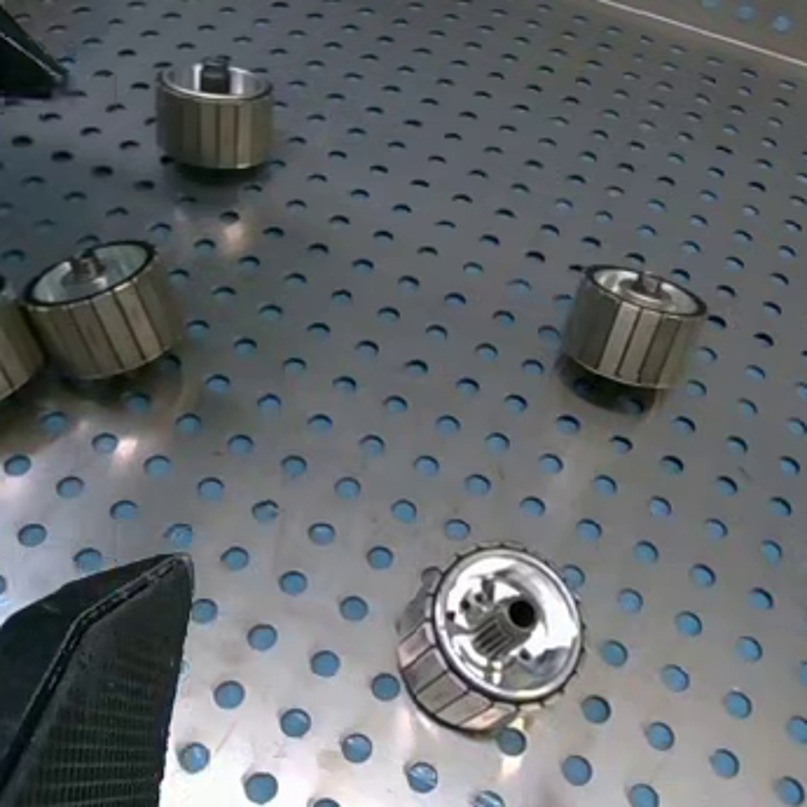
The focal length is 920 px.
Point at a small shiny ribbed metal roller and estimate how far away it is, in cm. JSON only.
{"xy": [632, 333], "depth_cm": 23.5}
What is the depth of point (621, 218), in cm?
29.8
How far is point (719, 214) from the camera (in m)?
0.30
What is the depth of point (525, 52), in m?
0.35
